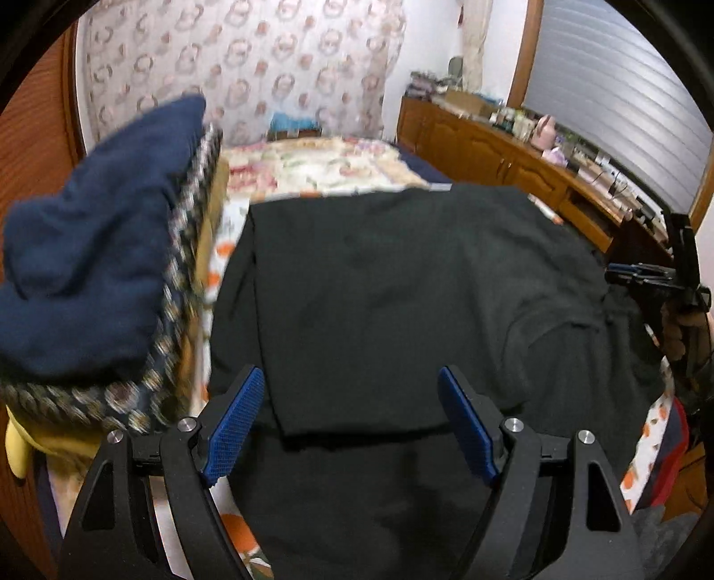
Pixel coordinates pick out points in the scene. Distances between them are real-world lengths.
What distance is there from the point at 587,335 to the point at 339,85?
80.97 inches

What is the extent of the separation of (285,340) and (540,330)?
223 mm

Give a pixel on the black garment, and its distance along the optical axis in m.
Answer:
(402, 286), 0.214 m

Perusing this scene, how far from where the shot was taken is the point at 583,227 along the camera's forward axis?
34.99 inches

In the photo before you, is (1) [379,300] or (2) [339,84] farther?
(2) [339,84]

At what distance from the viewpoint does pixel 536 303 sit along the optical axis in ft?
0.777

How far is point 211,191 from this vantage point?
20.6 centimetres

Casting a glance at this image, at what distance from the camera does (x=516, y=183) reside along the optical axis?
116.9 cm

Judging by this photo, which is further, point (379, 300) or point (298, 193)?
point (298, 193)

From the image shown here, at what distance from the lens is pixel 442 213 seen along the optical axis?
30.4cm

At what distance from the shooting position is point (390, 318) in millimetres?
191

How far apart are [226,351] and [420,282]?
156 millimetres

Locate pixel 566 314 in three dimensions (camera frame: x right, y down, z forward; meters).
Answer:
(0.234, 0.014, 0.234)

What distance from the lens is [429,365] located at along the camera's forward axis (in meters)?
0.174

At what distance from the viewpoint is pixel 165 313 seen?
4.55 inches

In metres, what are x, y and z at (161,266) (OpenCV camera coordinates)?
(-0.099, -0.018, 0.118)

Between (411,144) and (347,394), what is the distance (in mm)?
2180

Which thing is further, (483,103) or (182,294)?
(483,103)
